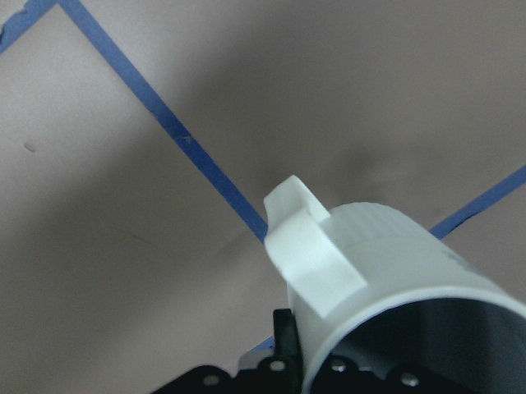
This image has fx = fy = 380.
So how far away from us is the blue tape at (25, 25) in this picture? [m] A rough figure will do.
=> about 0.20 metres
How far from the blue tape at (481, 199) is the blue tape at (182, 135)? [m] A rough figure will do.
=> about 0.18 metres
